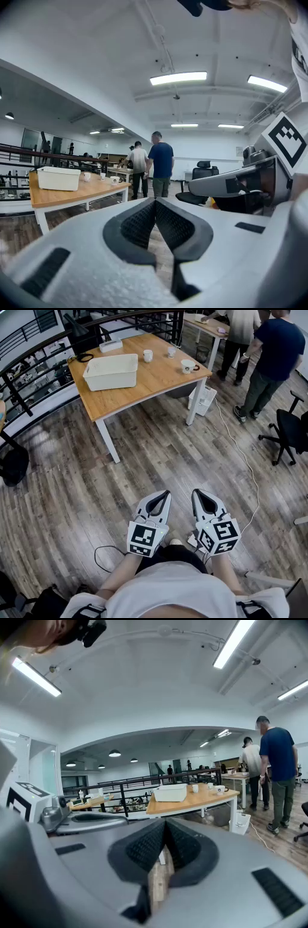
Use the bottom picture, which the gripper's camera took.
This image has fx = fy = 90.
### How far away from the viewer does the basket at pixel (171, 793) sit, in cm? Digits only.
90.7

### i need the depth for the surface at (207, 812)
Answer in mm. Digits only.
1820

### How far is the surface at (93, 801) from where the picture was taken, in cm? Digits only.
125.0

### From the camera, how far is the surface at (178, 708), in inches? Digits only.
78.6

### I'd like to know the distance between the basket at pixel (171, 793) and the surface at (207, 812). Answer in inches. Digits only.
61.7

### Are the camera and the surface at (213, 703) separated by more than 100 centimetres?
Yes

